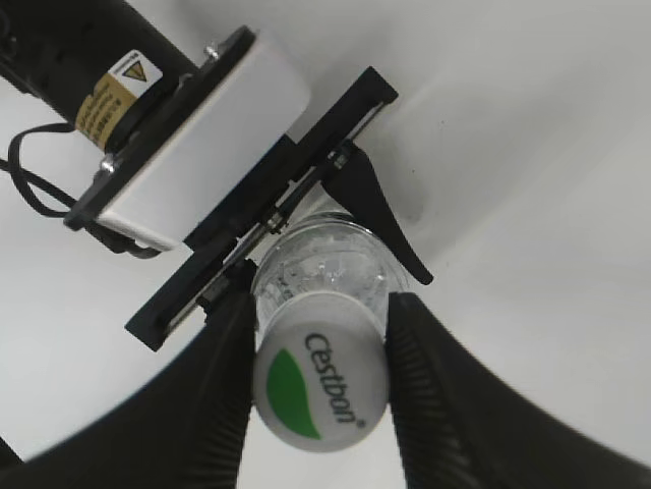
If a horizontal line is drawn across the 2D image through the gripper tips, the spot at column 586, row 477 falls below it.
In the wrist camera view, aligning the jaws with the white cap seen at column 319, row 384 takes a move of 0.1 cm left and 0.1 cm down.
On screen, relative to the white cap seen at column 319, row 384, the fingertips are higher.
